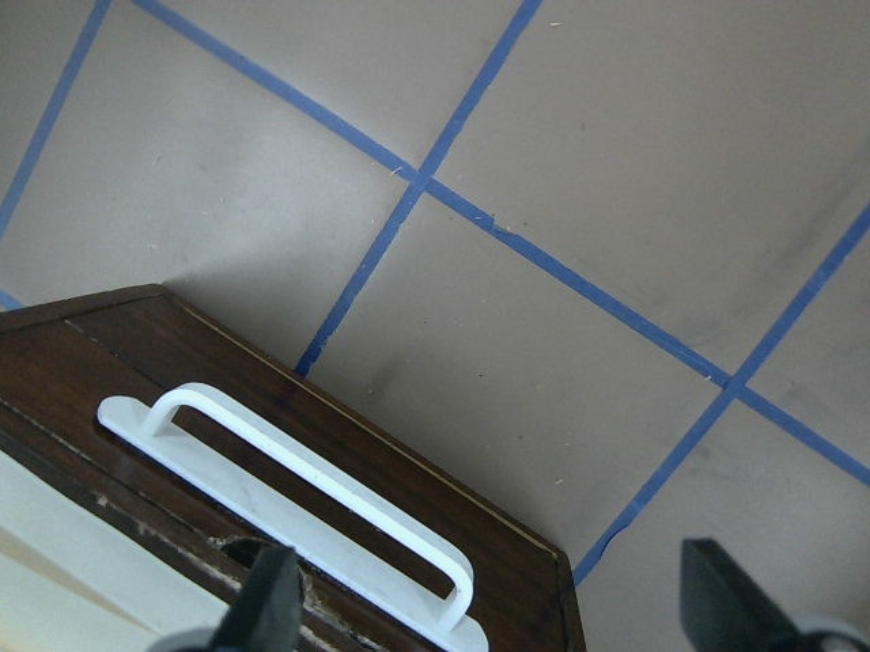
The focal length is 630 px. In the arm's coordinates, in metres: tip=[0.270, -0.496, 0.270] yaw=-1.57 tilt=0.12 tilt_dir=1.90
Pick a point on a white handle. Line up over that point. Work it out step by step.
White handle: pixel (439, 618)
Spot straight below the gripper: (501, 360)
Error right in the picture: about -0.025 m
Error up in the picture: about -0.090 m
Picture right, in the arm's axes = (cos(yaw), sin(yaw)) = (cos(-1.57), sin(-1.57)) = (0.001, -1.000)
Picture up, in the arm's axes = (-sin(yaw), cos(yaw)) = (1.000, 0.001)
Move = error right * picture right + error up * picture up = -0.025 * (0.001, -1.000) + (-0.090) * (1.000, 0.001) = (-0.090, 0.025) m
Target = tip + move = (0.270, -0.496) + (-0.090, 0.025) = (0.180, -0.471) m
Length of the move = sqrt((-0.090)^2 + 0.025^2) = 0.093 m
Lined up to begin with (within 0.02 m)? 0.093 >= 0.02, so no
